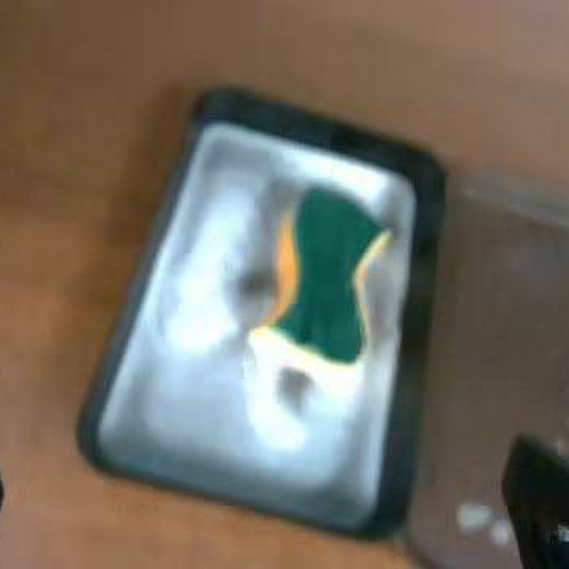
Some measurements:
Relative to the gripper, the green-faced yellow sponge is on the right.
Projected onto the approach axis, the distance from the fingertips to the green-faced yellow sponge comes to 25 cm.
